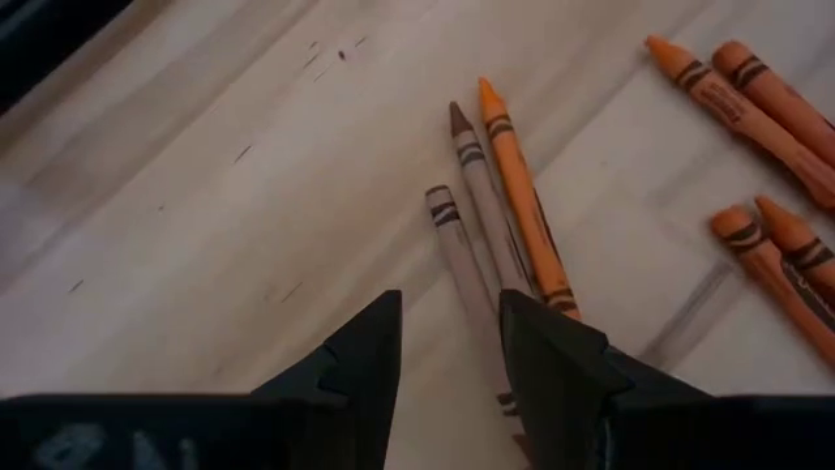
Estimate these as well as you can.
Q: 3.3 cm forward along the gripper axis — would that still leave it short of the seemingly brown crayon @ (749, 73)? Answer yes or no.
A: yes
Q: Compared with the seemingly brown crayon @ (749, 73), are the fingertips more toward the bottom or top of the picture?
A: bottom
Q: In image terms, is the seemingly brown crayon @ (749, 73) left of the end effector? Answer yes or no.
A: no
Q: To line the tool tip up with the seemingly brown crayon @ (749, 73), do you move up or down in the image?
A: up
